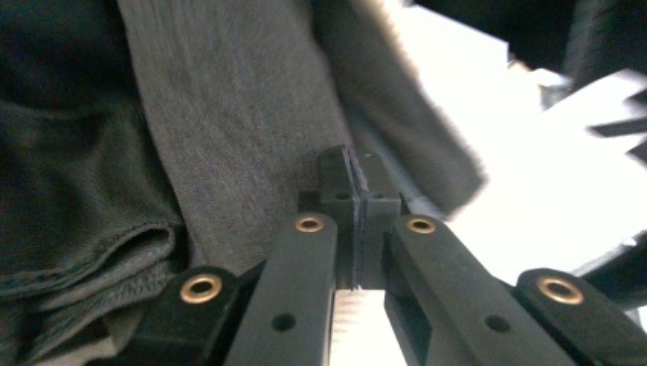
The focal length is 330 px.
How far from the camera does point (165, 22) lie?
129mm

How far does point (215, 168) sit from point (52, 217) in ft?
0.322

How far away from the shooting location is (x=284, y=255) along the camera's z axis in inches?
2.65

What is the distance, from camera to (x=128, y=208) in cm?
17.0

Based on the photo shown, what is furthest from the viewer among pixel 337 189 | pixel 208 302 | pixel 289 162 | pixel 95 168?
pixel 95 168

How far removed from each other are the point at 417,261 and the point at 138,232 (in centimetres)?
14.7

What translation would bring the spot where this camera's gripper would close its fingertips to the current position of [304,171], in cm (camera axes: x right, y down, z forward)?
(-1.8, -0.7, 2.5)

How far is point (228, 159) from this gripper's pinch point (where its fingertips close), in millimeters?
58

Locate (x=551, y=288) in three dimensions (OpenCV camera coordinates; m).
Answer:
(0.042, 0.020, 0.061)

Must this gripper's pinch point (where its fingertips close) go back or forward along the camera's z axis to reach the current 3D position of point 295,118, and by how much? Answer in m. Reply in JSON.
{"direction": "forward", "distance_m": 0.027}

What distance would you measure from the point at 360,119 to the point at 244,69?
5.5 centimetres

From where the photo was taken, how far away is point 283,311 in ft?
0.175

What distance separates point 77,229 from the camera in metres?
0.163

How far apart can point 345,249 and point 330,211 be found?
1.1 cm

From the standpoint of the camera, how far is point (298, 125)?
0.453 ft

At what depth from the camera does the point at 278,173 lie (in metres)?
0.139

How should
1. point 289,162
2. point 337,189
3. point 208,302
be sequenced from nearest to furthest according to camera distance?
point 208,302 < point 337,189 < point 289,162

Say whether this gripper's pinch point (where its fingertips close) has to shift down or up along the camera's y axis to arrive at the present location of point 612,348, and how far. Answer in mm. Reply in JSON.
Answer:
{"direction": "down", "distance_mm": 22}

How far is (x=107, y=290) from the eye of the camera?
0.151 m

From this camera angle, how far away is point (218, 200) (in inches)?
5.49

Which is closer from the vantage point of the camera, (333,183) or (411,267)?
(411,267)

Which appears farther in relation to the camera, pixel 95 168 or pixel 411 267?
pixel 95 168

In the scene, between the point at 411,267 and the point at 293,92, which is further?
the point at 293,92

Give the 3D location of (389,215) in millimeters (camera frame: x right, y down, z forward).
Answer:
(18, 9, 88)

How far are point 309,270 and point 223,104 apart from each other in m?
0.097

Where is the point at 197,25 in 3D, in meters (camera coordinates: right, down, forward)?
(-0.050, -0.063, 0.131)
